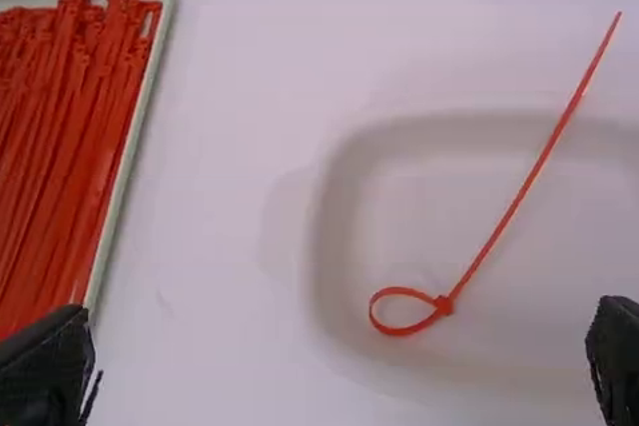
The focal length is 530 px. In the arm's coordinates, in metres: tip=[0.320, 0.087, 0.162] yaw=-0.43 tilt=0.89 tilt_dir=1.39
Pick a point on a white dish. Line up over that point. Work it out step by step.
White dish: at (632, 269)
Going straight down, the gripper lands at: (462, 349)
Gap right in the image ≈ 0.086 m
Gap up in the image ≈ 0.035 m
Image right, in the arm's axes = (cos(yaw), sin(yaw)) = (cos(-0.43), sin(-0.43)) = (0.909, -0.417)
Image up, in the arm's axes = (-sin(yaw), cos(yaw)) = (0.417, 0.909)
Move = gap right × image right + gap up × image up = 0.086 × (0.909, -0.417) + 0.035 × (0.417, 0.909) = (0.093, -0.004) m
Target = tip + move = (0.320, 0.087) + (0.093, -0.004) = (0.413, 0.083) m
Distance to move = √(0.093² + (-0.004)²) = 0.093 m
Already lined up (within 0.02 m)? 0.093 ≥ 0.02, so no
